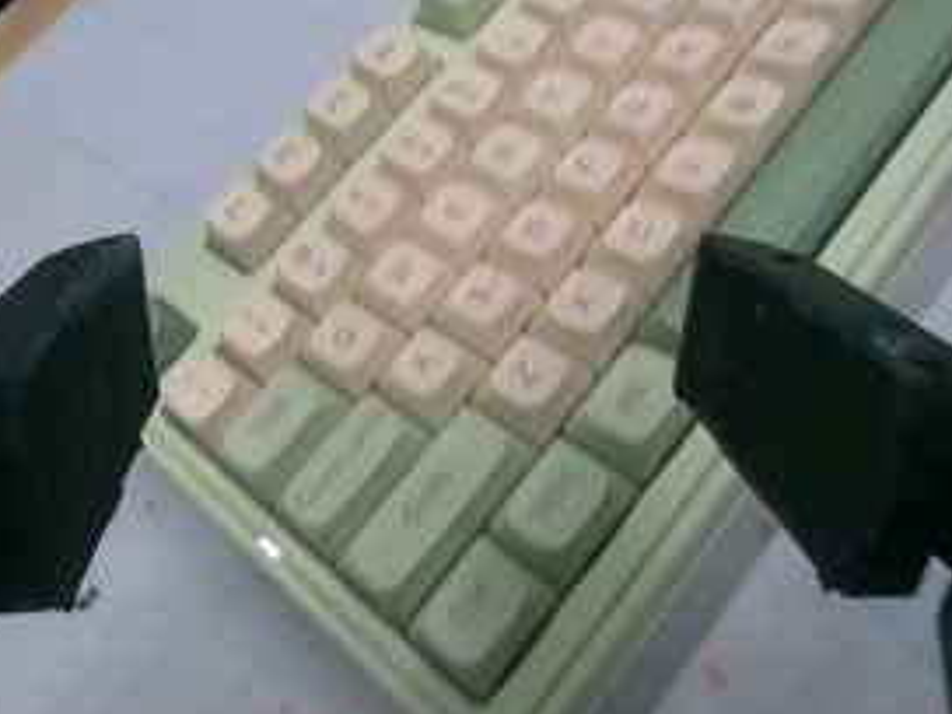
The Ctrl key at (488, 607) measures 1.7cm across.
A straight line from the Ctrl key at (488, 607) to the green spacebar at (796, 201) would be 9.8cm long.
